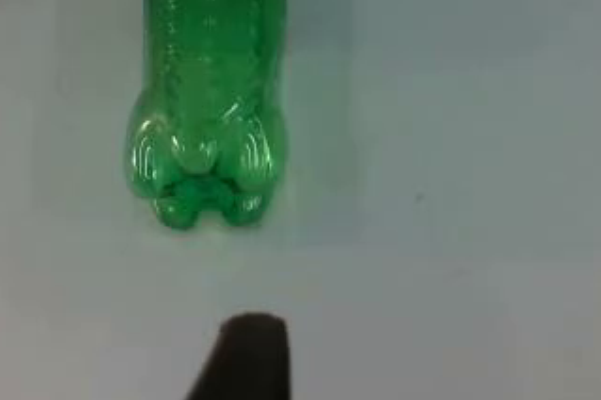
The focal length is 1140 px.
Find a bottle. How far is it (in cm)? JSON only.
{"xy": [206, 125], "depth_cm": 42.6}
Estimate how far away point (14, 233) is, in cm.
45.7
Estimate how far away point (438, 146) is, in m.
0.481
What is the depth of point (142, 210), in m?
0.463
